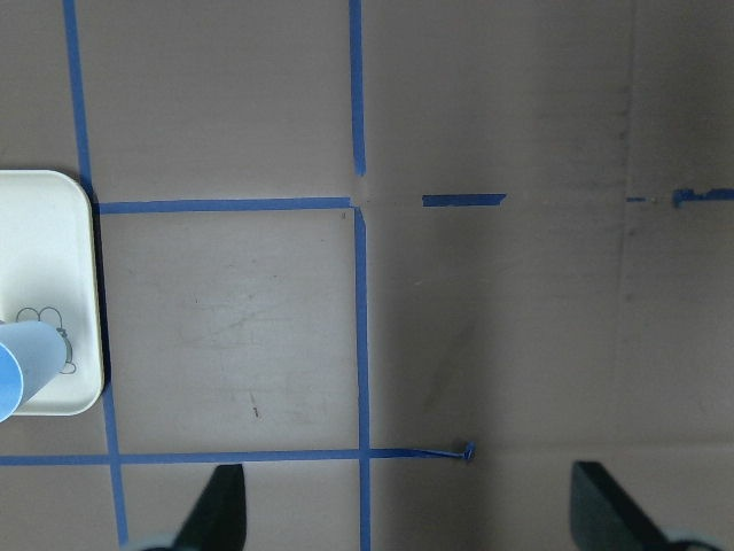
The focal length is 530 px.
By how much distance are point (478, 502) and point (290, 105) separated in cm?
41.4

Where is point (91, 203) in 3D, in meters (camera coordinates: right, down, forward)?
(-0.250, -0.063, 0.471)

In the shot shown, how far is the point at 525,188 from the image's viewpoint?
472mm

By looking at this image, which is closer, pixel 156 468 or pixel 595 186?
pixel 595 186

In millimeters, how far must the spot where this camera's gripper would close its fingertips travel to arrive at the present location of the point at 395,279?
328

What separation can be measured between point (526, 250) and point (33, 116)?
17.70 inches

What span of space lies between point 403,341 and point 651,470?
0.911 ft

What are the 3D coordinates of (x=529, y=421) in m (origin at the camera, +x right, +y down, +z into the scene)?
(0.151, 0.141, 0.508)

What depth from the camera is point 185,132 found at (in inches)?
18.18

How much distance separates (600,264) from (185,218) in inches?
14.86

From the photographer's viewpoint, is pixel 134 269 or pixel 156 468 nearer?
pixel 134 269

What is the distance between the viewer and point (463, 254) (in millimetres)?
481

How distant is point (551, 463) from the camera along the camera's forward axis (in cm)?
51.5

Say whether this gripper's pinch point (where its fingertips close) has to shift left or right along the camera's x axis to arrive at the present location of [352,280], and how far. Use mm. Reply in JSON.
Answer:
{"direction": "left", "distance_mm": 29}

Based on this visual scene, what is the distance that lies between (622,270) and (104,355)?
0.48 m

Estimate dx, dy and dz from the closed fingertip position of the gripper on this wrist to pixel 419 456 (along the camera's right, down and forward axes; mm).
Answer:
(34, 117, 352)

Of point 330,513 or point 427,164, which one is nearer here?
point 427,164

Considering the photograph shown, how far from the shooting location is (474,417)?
50.6 cm

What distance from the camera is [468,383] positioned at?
501 mm

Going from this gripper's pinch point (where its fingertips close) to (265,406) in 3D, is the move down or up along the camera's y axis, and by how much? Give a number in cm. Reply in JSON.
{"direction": "down", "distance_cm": 6.7}

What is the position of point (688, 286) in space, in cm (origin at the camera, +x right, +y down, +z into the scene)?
(29.2, 1.1, 48.8)

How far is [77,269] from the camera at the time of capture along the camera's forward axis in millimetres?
476

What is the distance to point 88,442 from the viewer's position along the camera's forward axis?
50.7cm

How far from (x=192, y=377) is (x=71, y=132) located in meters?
0.24

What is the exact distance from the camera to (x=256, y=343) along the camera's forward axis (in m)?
0.49
